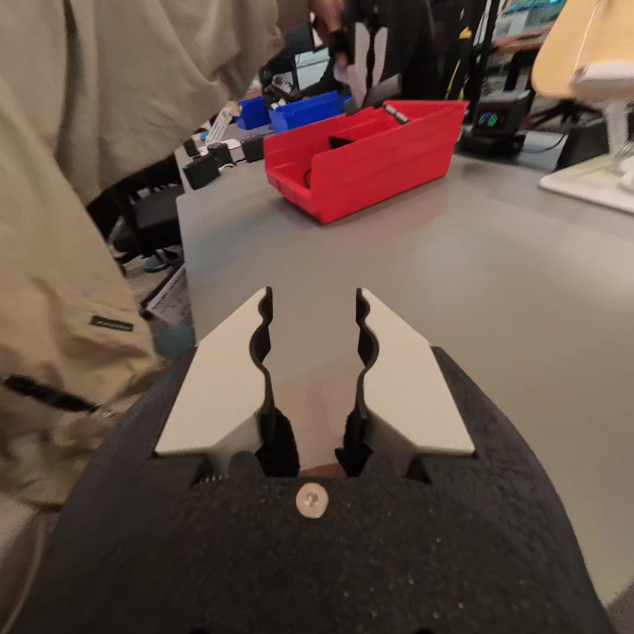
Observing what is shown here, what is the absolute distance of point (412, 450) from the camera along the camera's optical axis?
0.203 feet

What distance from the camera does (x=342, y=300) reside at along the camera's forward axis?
300 millimetres

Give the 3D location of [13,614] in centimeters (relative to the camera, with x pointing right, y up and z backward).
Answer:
(-19.4, -19.0, -17.0)

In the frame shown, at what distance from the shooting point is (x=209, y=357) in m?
0.088

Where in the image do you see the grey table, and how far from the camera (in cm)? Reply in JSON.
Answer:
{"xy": [446, 274], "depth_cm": 30.1}

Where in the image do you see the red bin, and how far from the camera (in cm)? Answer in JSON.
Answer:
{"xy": [360, 164], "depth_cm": 39.3}

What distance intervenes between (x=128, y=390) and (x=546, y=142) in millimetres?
795

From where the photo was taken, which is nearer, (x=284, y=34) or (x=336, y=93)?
(x=284, y=34)

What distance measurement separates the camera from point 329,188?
39.4cm

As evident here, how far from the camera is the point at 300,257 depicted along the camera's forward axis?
0.379m

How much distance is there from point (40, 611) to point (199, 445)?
0.099 ft

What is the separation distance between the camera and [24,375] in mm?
202

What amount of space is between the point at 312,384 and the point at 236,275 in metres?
0.215

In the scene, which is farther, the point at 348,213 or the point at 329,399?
the point at 348,213

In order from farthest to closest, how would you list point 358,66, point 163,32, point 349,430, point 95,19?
point 358,66
point 163,32
point 95,19
point 349,430

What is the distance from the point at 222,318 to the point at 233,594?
293mm

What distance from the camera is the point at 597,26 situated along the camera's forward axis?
0.296m

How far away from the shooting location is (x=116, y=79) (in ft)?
0.951

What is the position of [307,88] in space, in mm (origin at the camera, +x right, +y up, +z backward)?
(-46, 1105, -1287)
